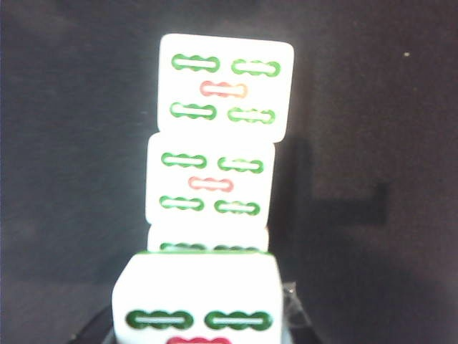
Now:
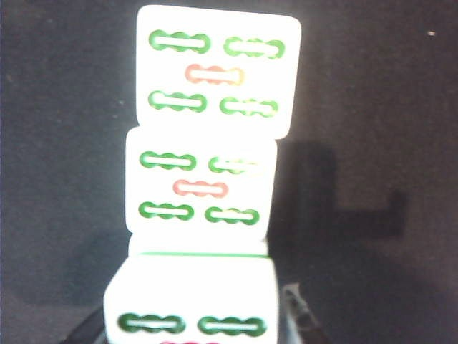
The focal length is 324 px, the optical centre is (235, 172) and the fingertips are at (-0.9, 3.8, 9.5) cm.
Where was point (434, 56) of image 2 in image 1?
[411, 73]
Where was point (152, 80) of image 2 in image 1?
[172, 94]
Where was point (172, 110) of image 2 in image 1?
[189, 118]
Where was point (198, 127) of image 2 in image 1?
[209, 132]
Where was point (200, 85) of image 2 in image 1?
[211, 98]
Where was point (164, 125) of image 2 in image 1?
[182, 131]
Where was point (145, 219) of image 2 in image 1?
[164, 210]
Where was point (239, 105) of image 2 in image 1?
[243, 114]
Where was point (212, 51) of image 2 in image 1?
[221, 71]
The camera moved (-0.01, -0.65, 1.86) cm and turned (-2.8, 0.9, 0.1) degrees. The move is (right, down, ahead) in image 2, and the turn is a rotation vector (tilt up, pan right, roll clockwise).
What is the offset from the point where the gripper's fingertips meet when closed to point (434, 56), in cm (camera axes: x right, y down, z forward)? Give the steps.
Match in image 1: (411, 73)
Lens distortion: small
Without the rotation = (411, 73) rotated by (2.8, -0.9, -0.1) degrees = (407, 56)
Parallax in x = 407 - 434 = -27 px
Pixels from centre = 407 - 235 = 172 px
Depth = (focal length × move right - pixels from centre × move ahead) / parallax = (324 × (-0.01) - 172 × 1.86) / (-27) = (-3.24 - 319.92) / (-27) = -323.16 / (-27) = 12.0 cm
Right of the camera = (x - centre x) × depth / focal length = (434 - 235) × 12.0 / 324 = 7.4 cm
Down from the camera = (y - centre y) × depth / focal length = (56 - 172) × 12.0 / 324 = -4.3 cm
From the fingertips = (right, down, depth) - fingertips = (7.4, -4.3, 12.0) - (-0.9, 3.8, 9.5) = (8.3, -8.1, 2.5) cm
Would closing now pinch that exact spot? no
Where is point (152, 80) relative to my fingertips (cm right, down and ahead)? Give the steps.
Match in image 1: (172, 94)
Lens distortion: small
Without the rotation = (172, 94) rotated by (2.8, -0.9, -0.1) degrees = (166, 77)
Parallax in x = 166 - 152 = 14 px
Pixels from centre = 166 - 235 = -69 px
Depth = (focal length × move right - pixels from centre × move ahead) / parallax = (324 × (-0.01) - (-69) × 1.86) / 14 = (-3.24 - (-128.34)) / 14 = 125.1 / 14 = 8.9 cm
Right of the camera = (x - centre x) × depth / focal length = (152 - 235) × 8.9 / 324 = -2.3 cm
Down from the camera = (y - centre y) × depth / focal length = (80 - 172) × 8.9 / 324 = -2.5 cm
From the fingertips = (right, down, depth) - fingertips = (-2.3, -2.5, 8.9) - (-0.9, 3.8, 9.5) = (-1.4, -6.3, -0.6) cm
Would closing now pinch that exact spot? no
